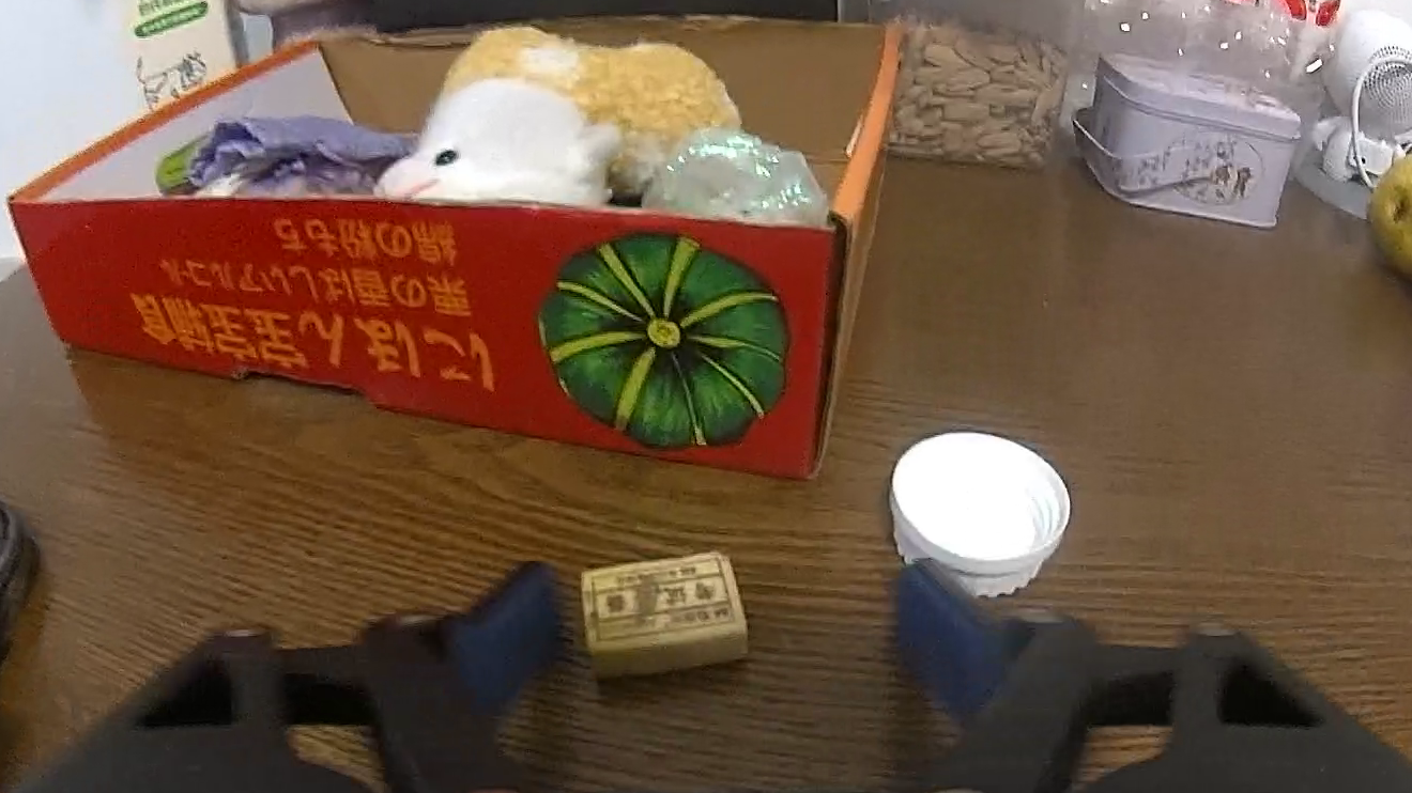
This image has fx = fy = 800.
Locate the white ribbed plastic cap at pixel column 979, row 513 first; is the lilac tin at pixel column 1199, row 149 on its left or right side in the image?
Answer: Right
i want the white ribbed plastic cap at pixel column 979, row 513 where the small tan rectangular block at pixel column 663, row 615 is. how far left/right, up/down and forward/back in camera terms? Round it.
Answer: Left: 7 cm, then down: 2 cm, then back: 2 cm
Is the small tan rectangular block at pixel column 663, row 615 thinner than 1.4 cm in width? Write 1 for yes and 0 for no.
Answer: 0
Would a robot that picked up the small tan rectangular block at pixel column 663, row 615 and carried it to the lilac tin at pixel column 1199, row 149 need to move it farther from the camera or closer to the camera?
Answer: Farther
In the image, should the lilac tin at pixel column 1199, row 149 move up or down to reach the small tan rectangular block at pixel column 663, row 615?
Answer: Down
